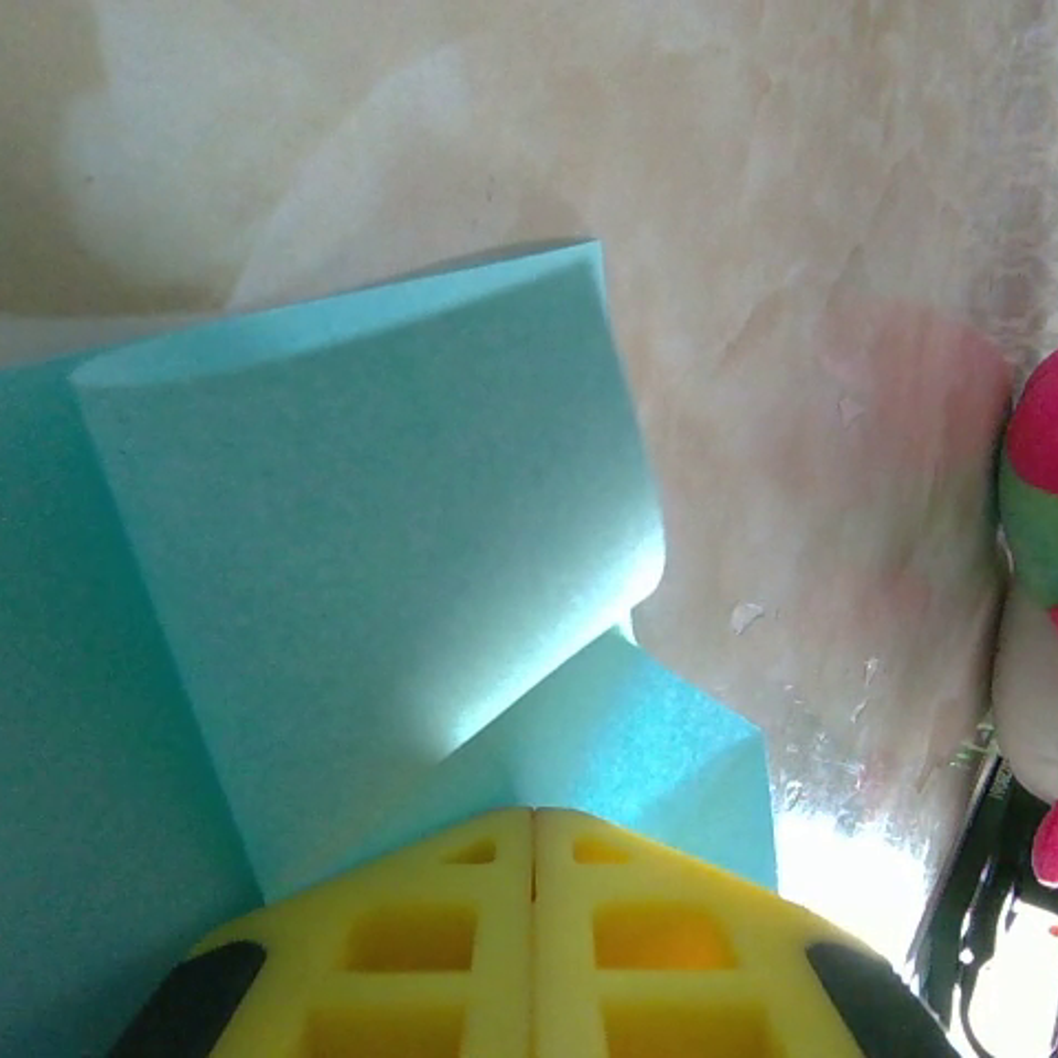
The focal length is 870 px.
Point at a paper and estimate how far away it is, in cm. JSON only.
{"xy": [190, 596], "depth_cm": 6.1}
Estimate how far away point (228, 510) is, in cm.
6.2
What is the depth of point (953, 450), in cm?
24.0
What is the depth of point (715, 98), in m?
0.111
